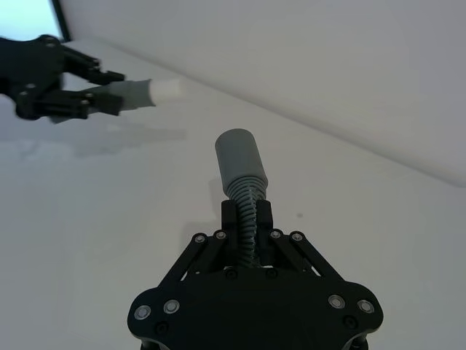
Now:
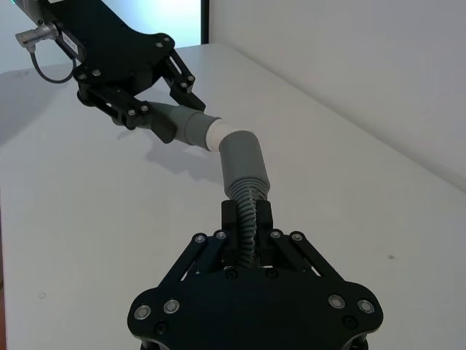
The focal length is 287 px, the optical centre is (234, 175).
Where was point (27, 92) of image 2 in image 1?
out of view
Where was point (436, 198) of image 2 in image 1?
[321, 156]
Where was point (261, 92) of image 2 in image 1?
hidden
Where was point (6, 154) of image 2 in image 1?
out of view
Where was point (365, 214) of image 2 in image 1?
hidden
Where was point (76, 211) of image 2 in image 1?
out of view
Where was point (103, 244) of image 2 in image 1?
out of view
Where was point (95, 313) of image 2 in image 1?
out of view
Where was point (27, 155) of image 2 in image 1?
out of view
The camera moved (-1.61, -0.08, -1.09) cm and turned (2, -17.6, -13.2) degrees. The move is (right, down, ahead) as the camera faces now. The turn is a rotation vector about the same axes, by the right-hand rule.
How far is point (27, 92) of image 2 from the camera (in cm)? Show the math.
Same point in image 1: out of view, so can't triangulate
Depth by eye ≈ 49.5 cm
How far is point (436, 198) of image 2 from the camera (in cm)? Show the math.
Same point in image 1: (321, 156)
Lens distortion: small
Corrected for the turn = (321, 156) rotated by (-2, 17.6, 13.2) degrees = (431, 199)
Disparity in x = 431 - 436 = -5 px, too small to triangulate
Depth by eye ≈ 33.6 cm
